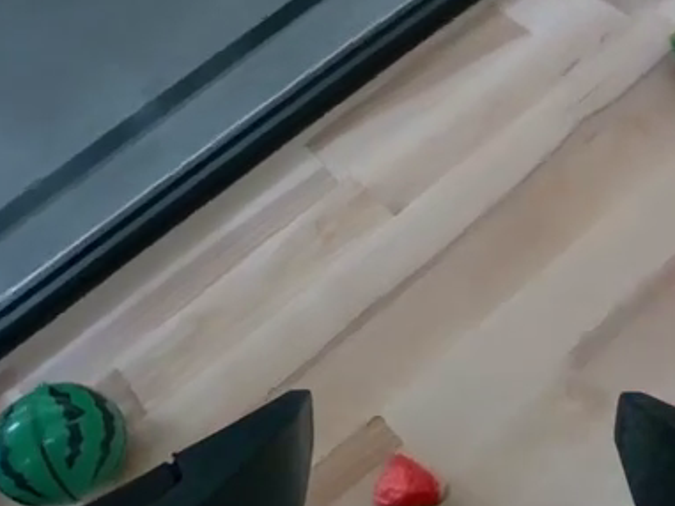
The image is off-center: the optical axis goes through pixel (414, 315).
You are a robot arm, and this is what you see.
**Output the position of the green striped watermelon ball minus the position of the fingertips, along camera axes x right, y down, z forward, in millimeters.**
[-181, 39, 163]

